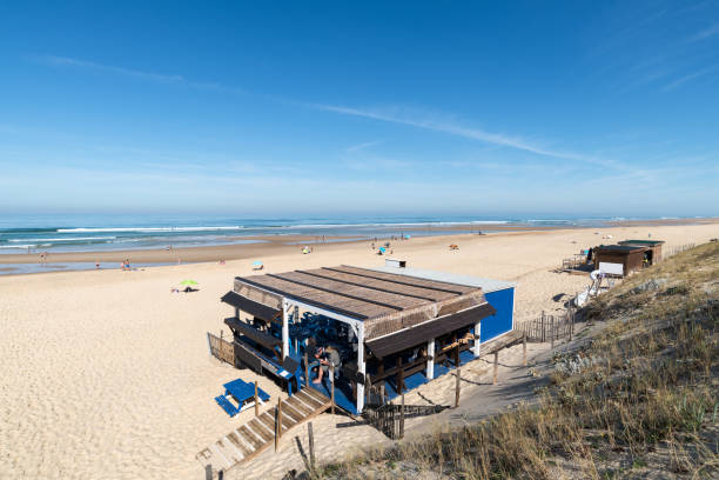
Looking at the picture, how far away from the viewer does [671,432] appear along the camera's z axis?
4.69 m

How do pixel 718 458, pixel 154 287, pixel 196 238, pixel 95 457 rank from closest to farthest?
pixel 718 458, pixel 95 457, pixel 154 287, pixel 196 238

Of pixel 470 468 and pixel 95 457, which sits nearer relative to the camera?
pixel 470 468

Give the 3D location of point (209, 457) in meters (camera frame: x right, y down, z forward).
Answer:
(-3.79, 5.49, 8.80)

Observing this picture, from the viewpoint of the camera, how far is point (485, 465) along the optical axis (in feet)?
16.1

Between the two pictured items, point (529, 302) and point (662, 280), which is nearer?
point (662, 280)

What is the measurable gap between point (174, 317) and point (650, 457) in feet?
69.8

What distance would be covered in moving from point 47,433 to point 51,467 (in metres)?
1.75

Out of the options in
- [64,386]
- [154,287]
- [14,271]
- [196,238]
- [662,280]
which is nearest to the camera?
[64,386]

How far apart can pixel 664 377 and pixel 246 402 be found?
10.6m

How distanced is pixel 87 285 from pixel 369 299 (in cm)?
2895

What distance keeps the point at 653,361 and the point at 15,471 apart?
15241mm

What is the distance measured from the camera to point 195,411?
35.7ft

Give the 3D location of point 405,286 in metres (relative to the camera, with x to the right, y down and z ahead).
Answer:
(1.74, 1.74, 13.04)

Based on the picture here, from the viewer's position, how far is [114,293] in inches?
1010

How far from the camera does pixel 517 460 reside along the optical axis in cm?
489

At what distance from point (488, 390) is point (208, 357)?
1108 cm

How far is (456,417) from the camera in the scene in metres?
8.55

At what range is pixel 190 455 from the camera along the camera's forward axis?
352 inches

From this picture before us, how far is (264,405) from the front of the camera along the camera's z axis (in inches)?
441

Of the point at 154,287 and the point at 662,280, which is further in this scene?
the point at 154,287

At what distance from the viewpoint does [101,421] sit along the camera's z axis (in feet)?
34.1

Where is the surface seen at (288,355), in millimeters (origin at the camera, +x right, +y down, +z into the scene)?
(-2433, 3961, 11898)
